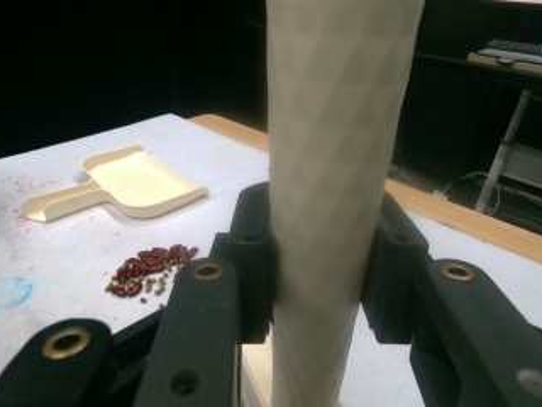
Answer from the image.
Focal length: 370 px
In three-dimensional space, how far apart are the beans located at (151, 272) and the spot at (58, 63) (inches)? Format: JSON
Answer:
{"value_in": 38.2}
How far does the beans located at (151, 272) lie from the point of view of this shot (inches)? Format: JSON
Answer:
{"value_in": 14.0}
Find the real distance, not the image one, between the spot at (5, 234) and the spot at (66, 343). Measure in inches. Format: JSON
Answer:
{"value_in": 16.5}
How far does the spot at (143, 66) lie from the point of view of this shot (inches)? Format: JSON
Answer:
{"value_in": 50.3}
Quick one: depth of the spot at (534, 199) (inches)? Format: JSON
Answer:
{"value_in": 67.6}
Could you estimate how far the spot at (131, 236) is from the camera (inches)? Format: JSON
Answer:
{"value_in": 15.9}
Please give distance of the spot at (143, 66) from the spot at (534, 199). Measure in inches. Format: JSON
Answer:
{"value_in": 71.5}
